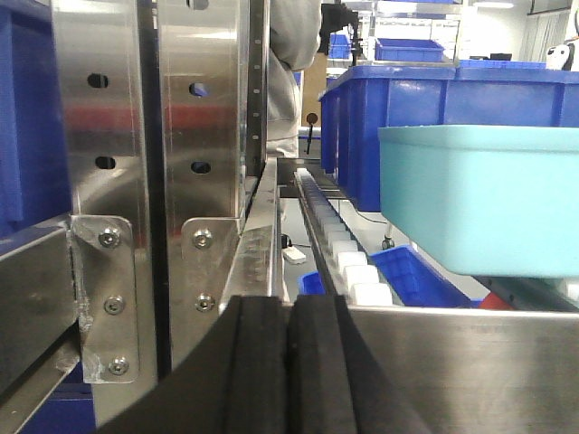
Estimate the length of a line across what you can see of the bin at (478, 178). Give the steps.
Real span ≈ 10.7 cm
Opposite edges: (478, 126), (478, 275)
Span in the image = 275 − 126 = 149 px
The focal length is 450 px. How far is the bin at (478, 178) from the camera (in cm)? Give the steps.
Distance = focal length × real span / span in the image = 450 × 10.7 / 149 = 32.3 cm
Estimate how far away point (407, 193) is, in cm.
42.8
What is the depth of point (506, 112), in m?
0.53
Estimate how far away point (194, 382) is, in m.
0.08
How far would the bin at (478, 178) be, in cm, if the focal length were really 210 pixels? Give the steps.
Distance = focal length × real span / span in the image = 210 × 10.7 / 149 = 15.1 cm
